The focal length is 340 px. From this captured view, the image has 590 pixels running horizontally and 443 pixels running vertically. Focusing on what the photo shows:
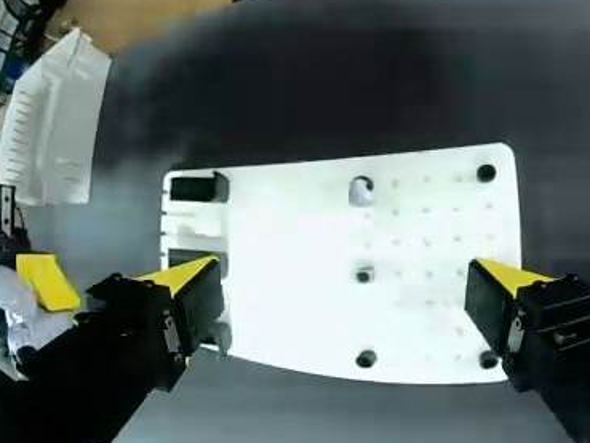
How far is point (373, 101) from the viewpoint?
0.752ft

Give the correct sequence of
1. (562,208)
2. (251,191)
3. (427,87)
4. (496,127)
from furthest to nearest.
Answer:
(251,191) → (427,87) → (496,127) → (562,208)

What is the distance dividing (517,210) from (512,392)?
0.130m

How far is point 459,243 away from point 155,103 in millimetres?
338

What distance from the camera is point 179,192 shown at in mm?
272

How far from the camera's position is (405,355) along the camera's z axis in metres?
0.208

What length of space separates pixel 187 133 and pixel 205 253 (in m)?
0.124

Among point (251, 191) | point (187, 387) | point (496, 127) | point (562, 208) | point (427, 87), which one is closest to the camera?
point (562, 208)

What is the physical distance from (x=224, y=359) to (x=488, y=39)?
1.109ft

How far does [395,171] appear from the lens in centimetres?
21.4

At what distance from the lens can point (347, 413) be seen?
232 mm

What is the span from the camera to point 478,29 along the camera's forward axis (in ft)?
0.626

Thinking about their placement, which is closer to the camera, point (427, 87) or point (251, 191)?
point (427, 87)

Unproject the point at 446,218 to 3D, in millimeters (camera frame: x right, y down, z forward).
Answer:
(94, 1, 198)

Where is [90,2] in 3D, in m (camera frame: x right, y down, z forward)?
(-1.982, -1.766, 2.176)

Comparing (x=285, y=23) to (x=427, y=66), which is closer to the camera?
(x=427, y=66)

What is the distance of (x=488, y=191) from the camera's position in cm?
18.6

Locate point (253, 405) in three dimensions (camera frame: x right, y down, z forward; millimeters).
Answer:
(-43, 166, 270)

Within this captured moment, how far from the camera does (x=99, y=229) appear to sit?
390mm

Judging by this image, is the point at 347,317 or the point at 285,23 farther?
the point at 285,23

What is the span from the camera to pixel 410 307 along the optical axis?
20.8cm

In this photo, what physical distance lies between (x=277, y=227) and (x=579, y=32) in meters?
0.276

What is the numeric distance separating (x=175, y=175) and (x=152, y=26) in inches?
71.28
